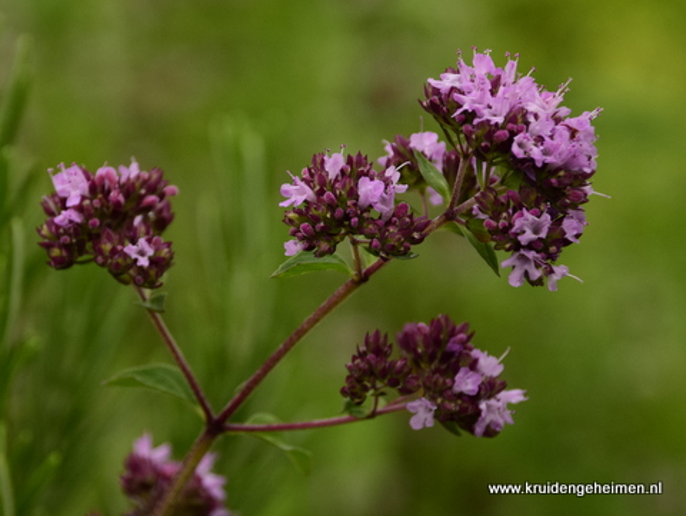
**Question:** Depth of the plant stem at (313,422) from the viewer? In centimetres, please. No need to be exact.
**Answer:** 17cm

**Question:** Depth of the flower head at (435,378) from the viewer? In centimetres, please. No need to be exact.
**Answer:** 17cm

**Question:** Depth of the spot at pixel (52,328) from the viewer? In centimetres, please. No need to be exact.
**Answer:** 22cm

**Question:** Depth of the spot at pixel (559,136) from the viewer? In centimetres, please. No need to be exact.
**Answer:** 16cm

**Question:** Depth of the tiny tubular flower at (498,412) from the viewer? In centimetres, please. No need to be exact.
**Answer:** 17cm

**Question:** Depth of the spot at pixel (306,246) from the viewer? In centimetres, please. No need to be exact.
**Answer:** 17cm

